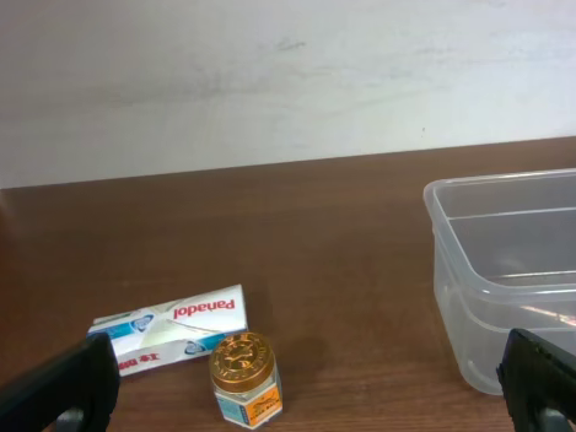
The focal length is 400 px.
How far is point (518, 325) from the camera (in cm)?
21.2
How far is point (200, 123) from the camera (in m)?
0.605
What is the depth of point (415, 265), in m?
0.382
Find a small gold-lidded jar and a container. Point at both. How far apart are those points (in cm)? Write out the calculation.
Small gold-lidded jar: pixel (242, 362), depth ≈ 23.9 cm
Container: pixel (570, 246), depth ≈ 32.4 cm
Difference in the image plane ≈ 26.1 cm
Depth difference = 32.4 - 23.9 = 8.5 cm
Distance = √(difference in the image plane² + depth difference²) = √(26.1² + 8.5²) = 27.4 cm
